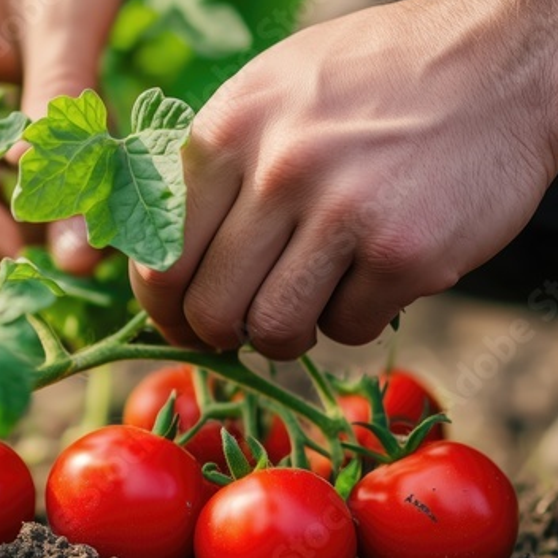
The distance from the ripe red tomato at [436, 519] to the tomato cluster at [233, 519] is 63 millimeters.
